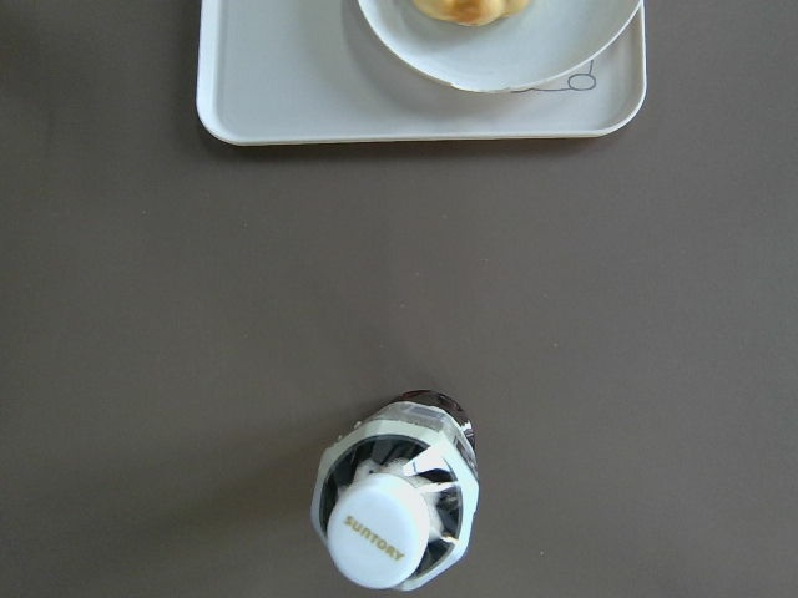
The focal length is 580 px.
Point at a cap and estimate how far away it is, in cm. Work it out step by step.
Position in the image: (378, 528)
Edge pixels: (334, 508), (423, 552)
Span in the image = √((423 - 334)² + (552 - 508)²) = 99 px
Actual span ≈ 3.1 cm
Distance = focal length × actual span / span in the image = 580 × 3.1 / 99 = 18.2 cm
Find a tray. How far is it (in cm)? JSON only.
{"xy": [292, 71], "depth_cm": 41.9}
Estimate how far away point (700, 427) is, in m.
0.365
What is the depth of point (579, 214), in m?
0.386
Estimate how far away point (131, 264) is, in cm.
41.9
